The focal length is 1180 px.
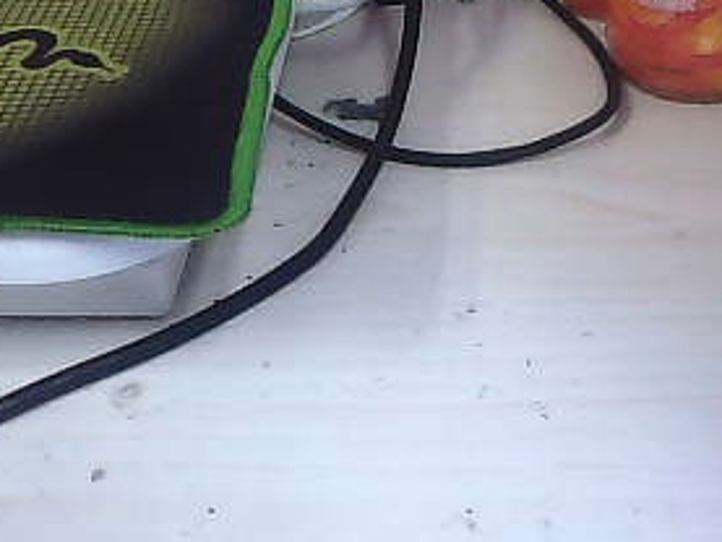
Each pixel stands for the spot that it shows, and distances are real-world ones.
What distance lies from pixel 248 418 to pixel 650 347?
4.46 inches

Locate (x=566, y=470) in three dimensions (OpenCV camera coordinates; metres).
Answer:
(0.052, 0.050, 0.296)

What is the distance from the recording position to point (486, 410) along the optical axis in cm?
31.5

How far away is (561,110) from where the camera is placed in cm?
43.6

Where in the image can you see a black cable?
(16, 394)

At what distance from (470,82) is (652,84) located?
0.069 metres

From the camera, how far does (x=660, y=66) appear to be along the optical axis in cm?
43.0

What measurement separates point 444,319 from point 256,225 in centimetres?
7.8

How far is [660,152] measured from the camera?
0.411m

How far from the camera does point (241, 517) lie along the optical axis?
29.1 cm

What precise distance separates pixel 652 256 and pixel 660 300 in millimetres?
22

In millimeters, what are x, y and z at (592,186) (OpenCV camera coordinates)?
(78, -28, 395)

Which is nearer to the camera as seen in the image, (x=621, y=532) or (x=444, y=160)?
(x=621, y=532)

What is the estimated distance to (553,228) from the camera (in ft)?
1.243

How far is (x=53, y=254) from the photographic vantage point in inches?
11.07

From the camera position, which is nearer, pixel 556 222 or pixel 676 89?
pixel 556 222

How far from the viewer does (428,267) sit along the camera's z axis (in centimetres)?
36.6

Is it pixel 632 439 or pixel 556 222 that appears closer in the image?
pixel 632 439
